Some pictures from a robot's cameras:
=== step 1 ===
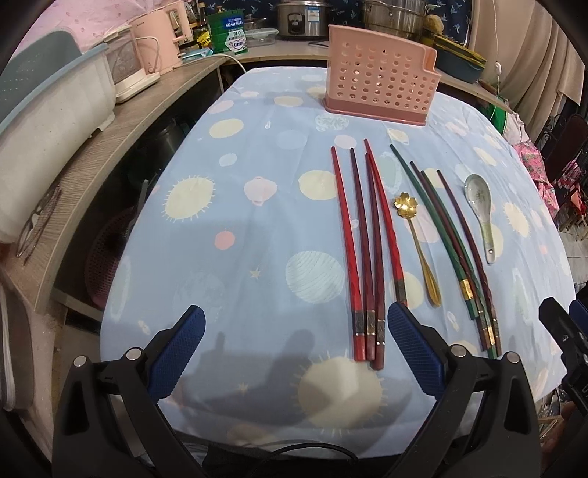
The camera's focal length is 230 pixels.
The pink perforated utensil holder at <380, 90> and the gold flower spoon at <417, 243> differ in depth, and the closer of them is the gold flower spoon.
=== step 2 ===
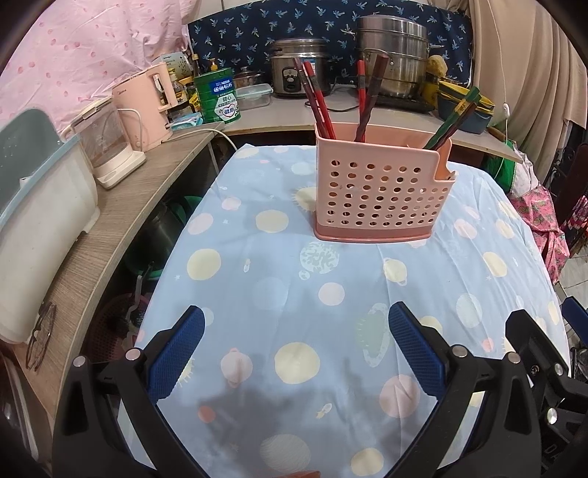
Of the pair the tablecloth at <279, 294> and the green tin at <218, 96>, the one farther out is the green tin.
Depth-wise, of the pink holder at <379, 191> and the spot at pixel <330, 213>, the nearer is the pink holder at <379, 191>.
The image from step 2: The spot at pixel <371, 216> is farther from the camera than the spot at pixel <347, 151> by 0.062 metres.
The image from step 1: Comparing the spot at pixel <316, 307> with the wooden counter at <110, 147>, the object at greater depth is the wooden counter at <110, 147>.
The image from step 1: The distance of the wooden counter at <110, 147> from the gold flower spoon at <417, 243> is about 0.428 metres.
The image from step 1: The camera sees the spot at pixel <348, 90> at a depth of 0.282 metres.
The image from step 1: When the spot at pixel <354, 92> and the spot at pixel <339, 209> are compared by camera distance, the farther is the spot at pixel <354, 92>.
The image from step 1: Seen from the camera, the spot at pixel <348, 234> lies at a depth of 0.200 metres.
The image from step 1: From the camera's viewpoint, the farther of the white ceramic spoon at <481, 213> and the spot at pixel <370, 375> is the white ceramic spoon at <481, 213>.
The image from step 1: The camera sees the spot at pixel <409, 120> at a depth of 0.311 metres.
